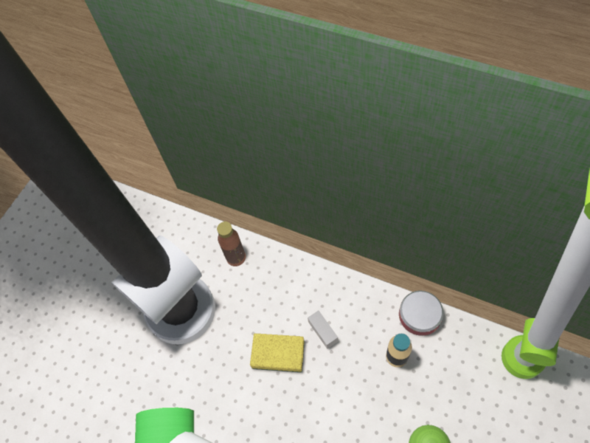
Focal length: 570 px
Is the block at <323, 329> in excess of 70 centimeters from the lens? (yes/no) Answer: Yes.
Could you estimate how far the sponge at <277, 352> is from the camera, in centimetres? A rough figure will do. Answer: About 112 centimeters.
please estimate depth for point <40, 201>
Measure in centimetres. A rough figure will do. Answer: About 135 centimeters.
